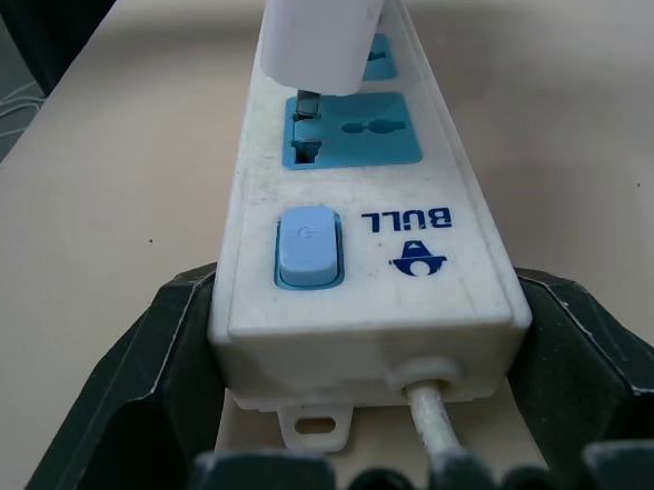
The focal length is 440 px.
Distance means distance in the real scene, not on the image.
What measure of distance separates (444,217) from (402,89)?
0.051 m

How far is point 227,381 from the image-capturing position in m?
0.081

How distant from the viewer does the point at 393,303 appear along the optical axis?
74 mm

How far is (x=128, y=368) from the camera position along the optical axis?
62 millimetres

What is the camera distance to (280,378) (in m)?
0.080

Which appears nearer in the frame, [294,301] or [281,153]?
[294,301]

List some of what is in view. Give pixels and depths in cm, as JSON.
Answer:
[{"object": "power strip", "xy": [358, 230], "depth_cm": 8.6}, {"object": "blue socket", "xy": [352, 138], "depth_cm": 10.5}]

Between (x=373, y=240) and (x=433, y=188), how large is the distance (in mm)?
20

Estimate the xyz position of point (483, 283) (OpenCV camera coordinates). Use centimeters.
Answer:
(2.7, 0.7, 7.6)

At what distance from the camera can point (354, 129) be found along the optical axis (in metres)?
0.110

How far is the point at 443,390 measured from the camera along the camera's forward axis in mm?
82

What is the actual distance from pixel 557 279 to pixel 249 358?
0.185 feet

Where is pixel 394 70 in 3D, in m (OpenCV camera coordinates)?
(0.020, -0.052, 0.129)

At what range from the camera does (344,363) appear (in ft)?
0.255

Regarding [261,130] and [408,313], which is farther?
[261,130]

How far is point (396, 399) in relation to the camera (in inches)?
3.36

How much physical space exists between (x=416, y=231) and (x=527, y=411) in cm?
3.7
